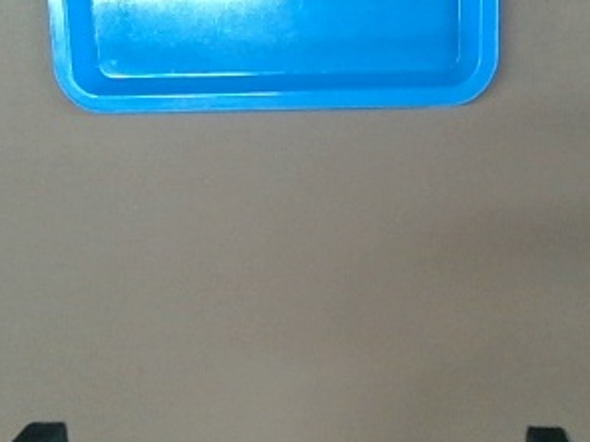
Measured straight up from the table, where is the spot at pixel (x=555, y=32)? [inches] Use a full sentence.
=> Measured up from the table, the spot at pixel (x=555, y=32) is at 0.0 inches.
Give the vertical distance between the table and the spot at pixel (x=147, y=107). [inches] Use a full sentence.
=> Measured up from the table, the spot at pixel (x=147, y=107) is at 1.0 inches.
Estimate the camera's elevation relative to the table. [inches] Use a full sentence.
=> The lens's height over the table is 24.0 inches.
